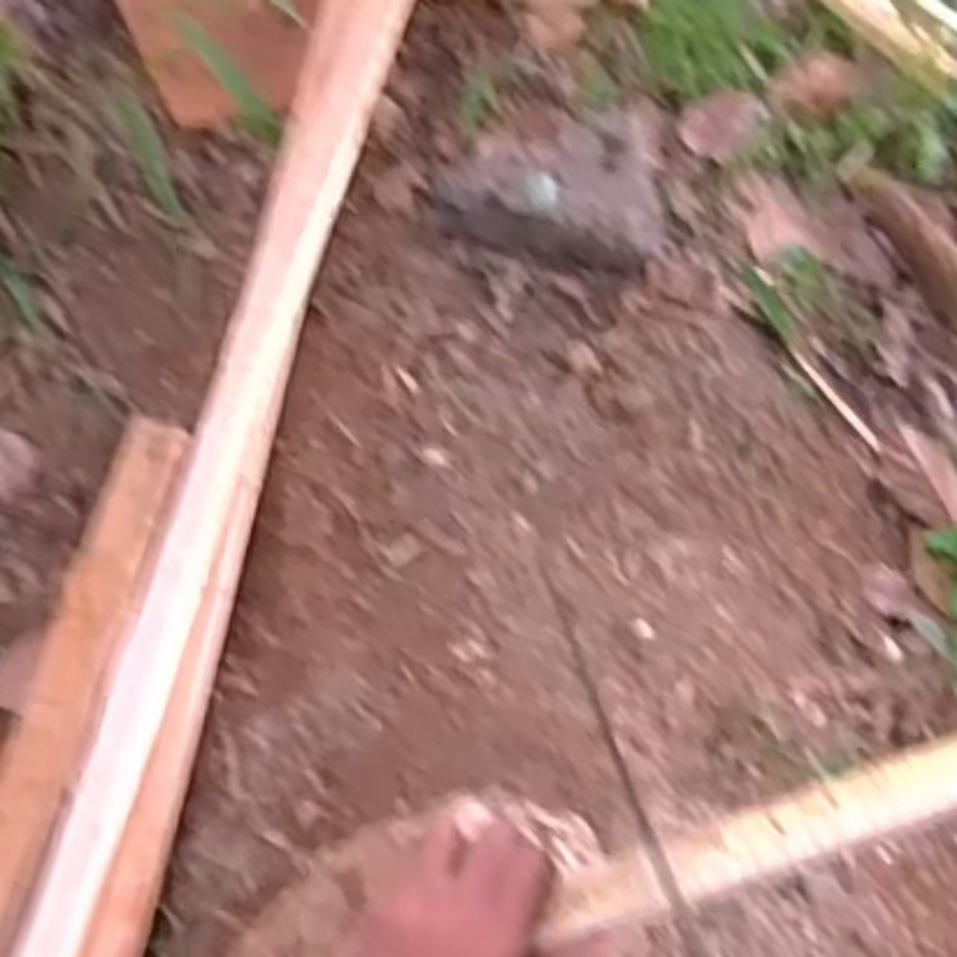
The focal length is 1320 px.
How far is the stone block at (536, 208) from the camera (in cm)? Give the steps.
Opposite edges: (435, 181), (662, 208)
Physical size ~ 17.7 cm
Apparent size = sqrt((662 - 435)**2 + (208 - 181)**2) = 229 px
Distance from the camera = focal length * physical size / apparent size = 1320 * 17.7 / 229 = 102.0 cm
